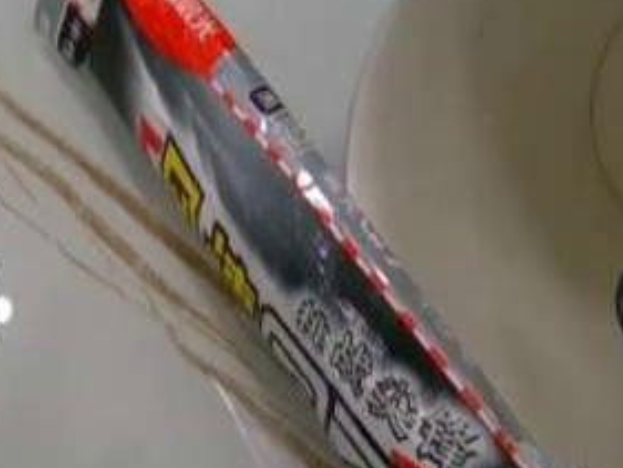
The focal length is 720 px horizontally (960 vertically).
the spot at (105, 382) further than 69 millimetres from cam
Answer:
Yes.
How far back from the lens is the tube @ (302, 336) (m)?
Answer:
0.151 metres, roughly.
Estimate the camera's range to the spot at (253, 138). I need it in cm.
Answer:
I'd say 16.2 centimetres.
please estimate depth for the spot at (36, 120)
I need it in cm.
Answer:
The spot at (36, 120) sits about 19.1 centimetres away.
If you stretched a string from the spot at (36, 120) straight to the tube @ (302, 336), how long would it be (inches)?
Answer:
I get 3.6 inches.
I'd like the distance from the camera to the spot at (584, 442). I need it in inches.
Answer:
Close to 6.5 inches.
